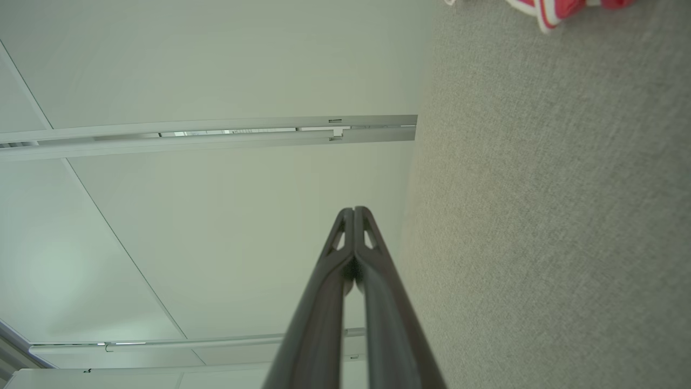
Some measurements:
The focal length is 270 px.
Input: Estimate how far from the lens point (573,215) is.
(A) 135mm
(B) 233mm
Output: (A)
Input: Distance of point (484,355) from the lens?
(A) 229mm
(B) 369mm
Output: (A)
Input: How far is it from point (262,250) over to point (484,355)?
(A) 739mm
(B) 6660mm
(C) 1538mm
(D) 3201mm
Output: (A)
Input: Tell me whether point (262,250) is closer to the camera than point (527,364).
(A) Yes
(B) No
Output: (B)
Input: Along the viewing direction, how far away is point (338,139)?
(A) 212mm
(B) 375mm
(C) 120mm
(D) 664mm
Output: (D)
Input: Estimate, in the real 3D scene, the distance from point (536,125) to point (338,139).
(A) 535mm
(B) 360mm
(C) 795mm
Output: (A)
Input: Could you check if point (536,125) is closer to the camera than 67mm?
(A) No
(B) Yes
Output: (A)
